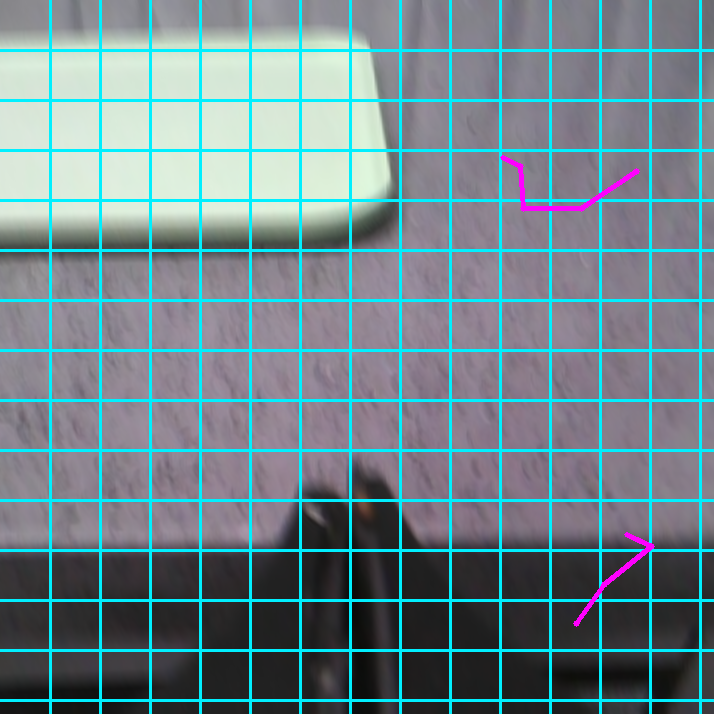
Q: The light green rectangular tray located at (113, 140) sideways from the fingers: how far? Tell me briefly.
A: 112 millimeters left, approximately.
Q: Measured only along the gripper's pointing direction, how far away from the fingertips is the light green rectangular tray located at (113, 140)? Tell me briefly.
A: Something like 274 millimeters.
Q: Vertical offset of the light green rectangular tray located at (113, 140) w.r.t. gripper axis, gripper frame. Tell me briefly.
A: Target offset 36 millimeters up.
